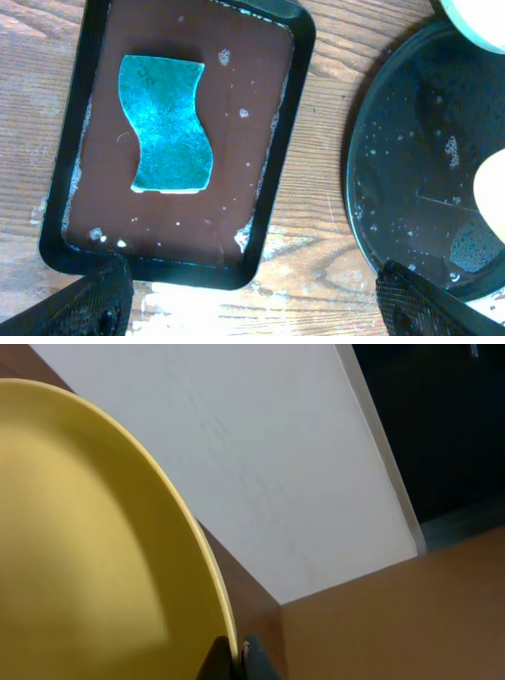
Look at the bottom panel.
The pale yellow plate near [28, 558] sideways from the fingers: how far (cm)? Roughly is fine.
left by 8

Approach-axis distance from fingertips to the pale yellow plate near [28, 558], please. (in cm) Roughly is fine.
4

